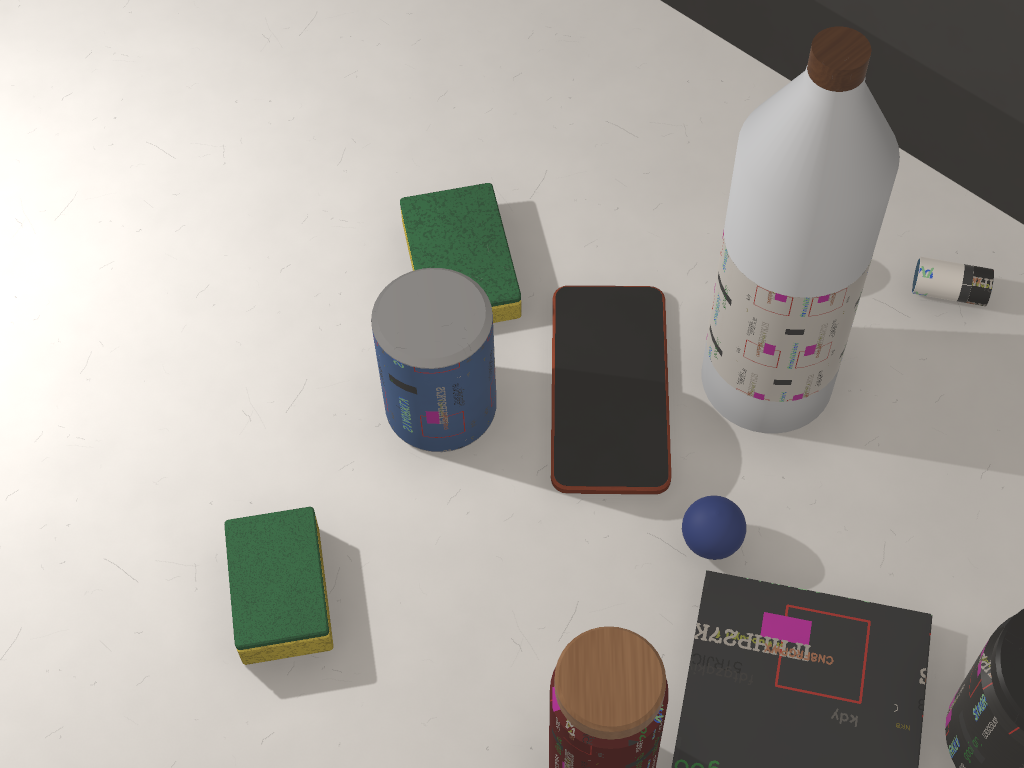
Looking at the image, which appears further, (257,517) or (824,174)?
(257,517)

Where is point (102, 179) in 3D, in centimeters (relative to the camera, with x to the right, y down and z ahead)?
(-30.0, -15.0, 116.4)

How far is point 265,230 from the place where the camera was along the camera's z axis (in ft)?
3.73

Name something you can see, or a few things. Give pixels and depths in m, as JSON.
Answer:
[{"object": "sponge", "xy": [277, 586], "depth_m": 0.956}, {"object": "phone", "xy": [610, 391], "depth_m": 1.050}]

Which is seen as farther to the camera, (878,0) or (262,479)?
(878,0)

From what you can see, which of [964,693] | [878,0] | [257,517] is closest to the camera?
[964,693]

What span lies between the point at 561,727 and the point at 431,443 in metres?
0.27

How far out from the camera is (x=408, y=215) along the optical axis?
110.8 centimetres

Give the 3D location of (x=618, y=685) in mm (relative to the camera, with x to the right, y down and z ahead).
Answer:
(53, 151, 795)

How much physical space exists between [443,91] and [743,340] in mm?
363

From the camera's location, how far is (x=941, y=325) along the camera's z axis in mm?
1084

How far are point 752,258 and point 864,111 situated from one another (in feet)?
0.38

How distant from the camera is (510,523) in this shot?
1009mm

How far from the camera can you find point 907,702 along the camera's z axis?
3.044 feet

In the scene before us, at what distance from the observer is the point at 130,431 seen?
1.05 meters

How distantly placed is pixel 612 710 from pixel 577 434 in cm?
27.7

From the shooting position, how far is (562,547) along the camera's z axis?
999mm

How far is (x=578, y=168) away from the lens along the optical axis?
1.16m
